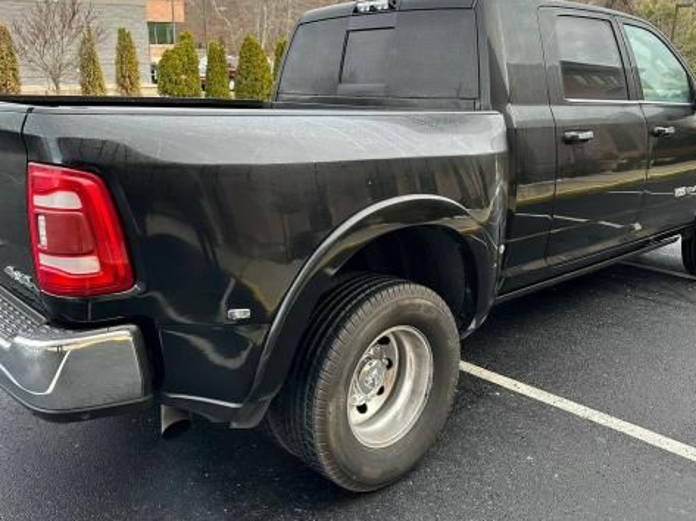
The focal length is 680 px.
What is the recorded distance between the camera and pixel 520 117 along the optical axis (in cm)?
319

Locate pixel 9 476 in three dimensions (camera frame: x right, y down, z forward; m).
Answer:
(-1.39, 0.88, 2.76)

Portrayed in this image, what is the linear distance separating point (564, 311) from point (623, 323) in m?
0.39

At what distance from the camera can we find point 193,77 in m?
19.4

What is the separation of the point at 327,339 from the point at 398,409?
63 centimetres

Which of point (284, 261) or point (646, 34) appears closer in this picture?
point (284, 261)

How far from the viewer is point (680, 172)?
448cm

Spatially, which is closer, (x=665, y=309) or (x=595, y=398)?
(x=595, y=398)

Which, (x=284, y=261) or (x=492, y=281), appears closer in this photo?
(x=284, y=261)

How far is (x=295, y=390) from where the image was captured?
2437mm

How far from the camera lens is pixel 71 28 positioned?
65.4 feet

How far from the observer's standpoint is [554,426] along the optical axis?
3.23 meters

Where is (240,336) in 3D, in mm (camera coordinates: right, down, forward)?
(-342, 241, 2155)

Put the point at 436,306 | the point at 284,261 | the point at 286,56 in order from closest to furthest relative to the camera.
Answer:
1. the point at 284,261
2. the point at 436,306
3. the point at 286,56

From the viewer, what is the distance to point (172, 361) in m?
2.13

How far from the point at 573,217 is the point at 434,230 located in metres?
1.13

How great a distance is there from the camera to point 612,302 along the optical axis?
497cm

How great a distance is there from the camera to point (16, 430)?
10.2ft

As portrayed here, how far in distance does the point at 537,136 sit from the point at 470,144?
0.56 meters

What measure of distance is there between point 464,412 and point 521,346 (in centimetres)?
97

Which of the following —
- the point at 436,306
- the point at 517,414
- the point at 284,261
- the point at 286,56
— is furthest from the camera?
the point at 286,56

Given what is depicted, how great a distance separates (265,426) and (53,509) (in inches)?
33.3

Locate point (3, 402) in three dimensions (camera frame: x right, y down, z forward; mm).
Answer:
(-1726, 711, 3369)
